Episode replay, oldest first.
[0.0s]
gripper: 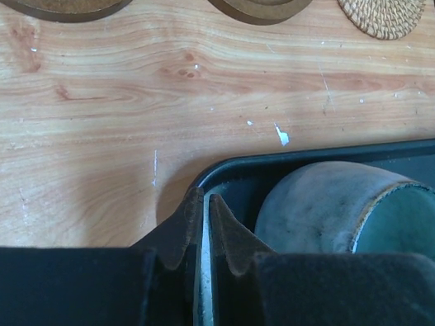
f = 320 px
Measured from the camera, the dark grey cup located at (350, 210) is 14.8 cm away.
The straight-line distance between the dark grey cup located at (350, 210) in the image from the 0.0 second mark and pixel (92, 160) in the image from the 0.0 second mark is 13.6 cm.
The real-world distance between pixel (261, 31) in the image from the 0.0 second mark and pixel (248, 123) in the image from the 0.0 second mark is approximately 6.5 cm.
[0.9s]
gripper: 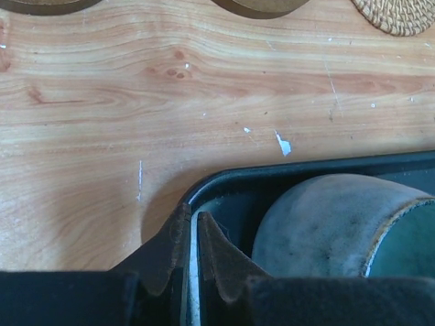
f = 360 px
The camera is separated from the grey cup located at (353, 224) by 14.9 cm.
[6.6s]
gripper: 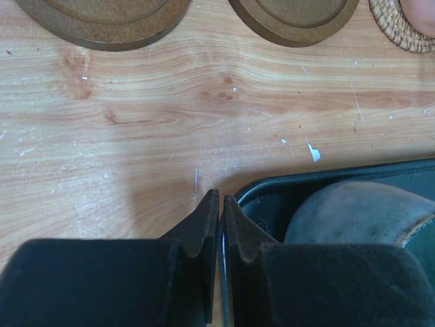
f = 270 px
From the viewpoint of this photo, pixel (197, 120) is 17.3 cm away.
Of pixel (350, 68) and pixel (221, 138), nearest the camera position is pixel (221, 138).
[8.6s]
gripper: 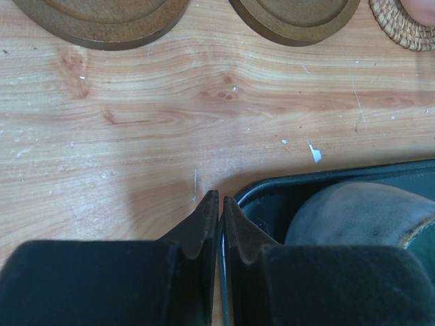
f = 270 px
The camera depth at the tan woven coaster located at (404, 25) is 21.2 cm.
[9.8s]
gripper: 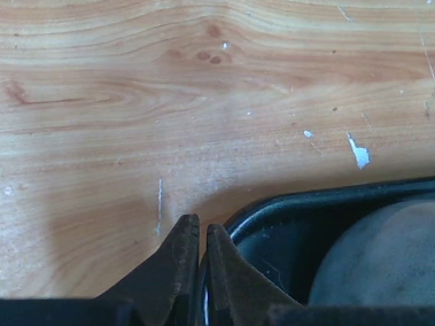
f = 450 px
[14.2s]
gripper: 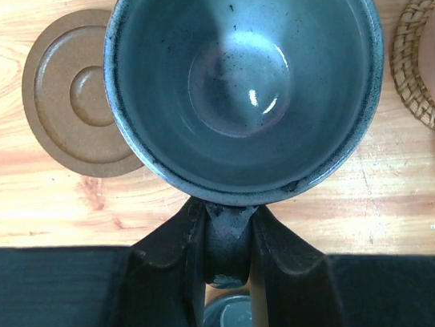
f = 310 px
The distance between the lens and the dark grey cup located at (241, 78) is 12.2 cm.
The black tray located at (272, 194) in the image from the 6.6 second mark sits 18.9 cm from the camera.
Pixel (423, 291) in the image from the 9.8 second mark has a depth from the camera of 13.1 cm.
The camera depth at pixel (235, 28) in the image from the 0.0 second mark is 21.4 cm.
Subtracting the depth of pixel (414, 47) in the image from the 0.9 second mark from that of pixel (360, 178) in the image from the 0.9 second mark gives -9.6 cm.
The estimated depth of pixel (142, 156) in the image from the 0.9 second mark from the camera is 18.9 cm.
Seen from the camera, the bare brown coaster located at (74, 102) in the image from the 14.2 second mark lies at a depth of 21.8 cm.
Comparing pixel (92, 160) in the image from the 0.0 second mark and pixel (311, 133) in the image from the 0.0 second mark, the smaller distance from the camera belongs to pixel (92, 160) in the image from the 0.0 second mark.
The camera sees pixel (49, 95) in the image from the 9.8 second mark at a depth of 16.0 cm.
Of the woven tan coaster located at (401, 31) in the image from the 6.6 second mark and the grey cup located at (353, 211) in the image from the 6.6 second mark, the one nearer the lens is the grey cup.
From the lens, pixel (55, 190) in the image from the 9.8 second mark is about 16.2 cm away.
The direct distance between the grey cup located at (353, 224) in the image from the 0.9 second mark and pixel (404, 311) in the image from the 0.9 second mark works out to 12.3 cm.
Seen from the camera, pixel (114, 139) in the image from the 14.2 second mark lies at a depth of 21.5 cm.
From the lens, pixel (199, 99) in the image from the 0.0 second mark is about 20.4 cm away.
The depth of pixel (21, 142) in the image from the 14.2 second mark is 24.0 cm.
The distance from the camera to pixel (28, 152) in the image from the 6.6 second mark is 14.6 cm.
